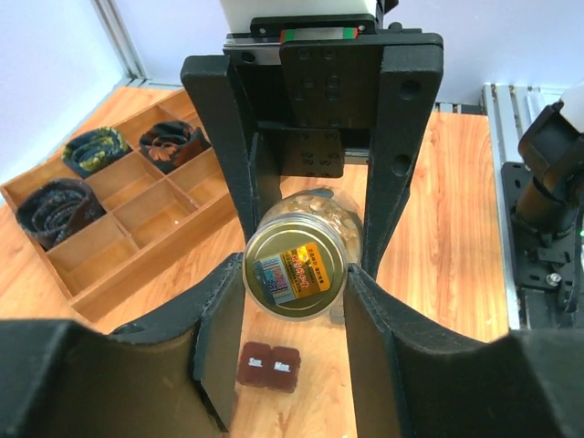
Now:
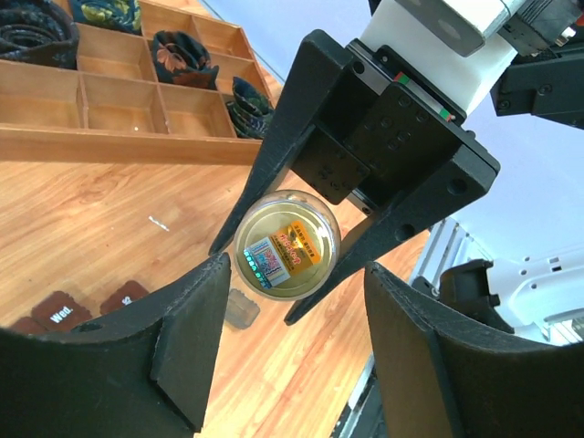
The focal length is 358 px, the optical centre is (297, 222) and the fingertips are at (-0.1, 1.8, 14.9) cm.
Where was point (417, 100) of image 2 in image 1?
[312, 44]
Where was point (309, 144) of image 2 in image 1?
[275, 146]
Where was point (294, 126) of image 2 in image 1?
[236, 149]
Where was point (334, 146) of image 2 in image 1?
[292, 133]
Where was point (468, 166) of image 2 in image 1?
[403, 63]
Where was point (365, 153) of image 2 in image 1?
[320, 119]
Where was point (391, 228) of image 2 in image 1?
[386, 169]
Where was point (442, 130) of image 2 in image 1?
[357, 50]
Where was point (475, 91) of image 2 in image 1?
out of view
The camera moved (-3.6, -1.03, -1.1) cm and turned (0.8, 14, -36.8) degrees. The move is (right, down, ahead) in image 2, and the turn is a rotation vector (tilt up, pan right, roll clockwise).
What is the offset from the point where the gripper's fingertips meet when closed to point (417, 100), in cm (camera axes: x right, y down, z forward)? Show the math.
In image 1: (312, 44)
Lens distortion: small
Corrected for the turn = (312, 44) rotated by (-0.8, -14, 36.8) degrees = (331, 70)
Shift in x = 331 - 417 = -86 px
Pixels from centre = 331 - 297 = 34 px
Depth = (focal length * move right - pixels from centre * move ahead) / shift = (358 * (-3.6) - 34 * (-1.1)) / (-86) = (-1288.8 - (-37.4)) / (-86) = -1251.4 / (-86) = 14.6 cm
Right of the camera = (x - centre x) * depth / focal length = (417 - 297) * 14.6 / 358 = 4.9 cm
Down from the camera = (y - centre y) * depth / focal length = (100 - 222) * 14.6 / 358 = -5.0 cm
From the fingertips = (right, down, depth) - fingertips = (4.9, -5.0, 14.6) - (-0.1, 1.8, 14.9) = (5.0, -6.8, -0.3) cm
Between the fingers? no
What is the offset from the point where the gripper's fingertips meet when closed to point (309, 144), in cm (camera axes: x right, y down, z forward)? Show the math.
In image 1: (275, 146)
Lens distortion: small
Corrected for the turn = (275, 146) rotated by (-0.8, -14, 36.8) degrees = (241, 123)
Shift in x = 241 - 309 = -68 px
Pixels from centre = 241 - 297 = -56 px
Depth = (focal length * move right - pixels from centre * move ahead) / shift = (358 * (-3.6) - (-56) * (-1.1)) / (-68) = (-1288.8 - 61.6) / (-68) = -1350.4 / (-68) = 19.9 cm
Right of the camera = (x - centre x) * depth / focal length = (309 - 297) * 19.9 / 358 = 0.7 cm
Down from the camera = (y - centre y) * depth / focal length = (144 - 222) * 19.9 / 358 = -4.3 cm
From the fingertips = (right, down, depth) - fingertips = (0.7, -4.3, 19.9) - (-0.1, 1.8, 14.9) = (0.8, -6.1, 5.0) cm
Between the fingers? no
